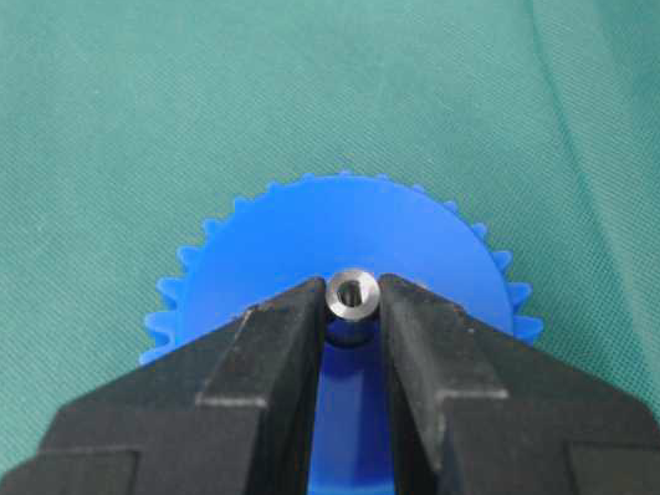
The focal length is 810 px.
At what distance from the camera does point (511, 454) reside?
0.255ft

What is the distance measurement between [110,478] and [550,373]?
0.169 ft

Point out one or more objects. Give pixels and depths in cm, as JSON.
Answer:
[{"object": "shaft", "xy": [352, 294], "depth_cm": 16.8}, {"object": "gear", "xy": [341, 263], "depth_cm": 17.1}]

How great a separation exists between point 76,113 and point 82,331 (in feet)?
0.217

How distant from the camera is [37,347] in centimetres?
20.1

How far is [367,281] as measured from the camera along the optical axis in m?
0.165

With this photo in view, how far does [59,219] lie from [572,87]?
15.0 cm

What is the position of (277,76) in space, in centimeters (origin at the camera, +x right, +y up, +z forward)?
(-1.5, 5.0, 23.8)

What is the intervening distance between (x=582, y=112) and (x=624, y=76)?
0.77 inches

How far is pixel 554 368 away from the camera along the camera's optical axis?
0.097 meters

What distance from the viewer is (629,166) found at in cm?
22.7

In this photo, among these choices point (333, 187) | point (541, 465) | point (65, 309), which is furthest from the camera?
point (65, 309)

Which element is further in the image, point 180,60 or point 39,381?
point 180,60

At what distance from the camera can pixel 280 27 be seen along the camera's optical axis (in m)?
0.246

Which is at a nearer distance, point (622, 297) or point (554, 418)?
point (554, 418)

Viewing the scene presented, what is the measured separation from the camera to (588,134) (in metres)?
0.231

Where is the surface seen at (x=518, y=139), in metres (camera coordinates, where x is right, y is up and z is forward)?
(0.054, 0.031, 0.229)

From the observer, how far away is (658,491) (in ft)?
0.236
